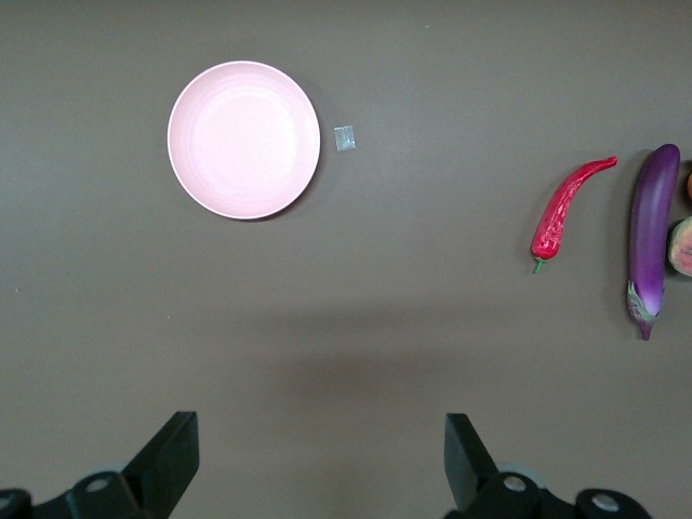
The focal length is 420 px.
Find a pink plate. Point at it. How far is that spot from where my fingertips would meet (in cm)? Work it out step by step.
Where the fingertips would meet: pixel (323, 422), depth ≈ 16.4 cm
Pink plate: pixel (243, 141), depth ≈ 55.3 cm
Ahead = object depth - fingertip depth = 55.3 - 16.4 = 38.9 cm
Right of the fingertips ≈ -12.9 cm
Down from the fingertips ≈ -22.5 cm
Straight-line distance = sqrt(ahead^2 + right^2 + down^2) = sqrt(38.9^2 + (-12.9)^2 + (-22.5)^2) = 46.8 cm
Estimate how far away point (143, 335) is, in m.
0.593
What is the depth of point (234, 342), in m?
0.587
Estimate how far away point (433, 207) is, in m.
0.554
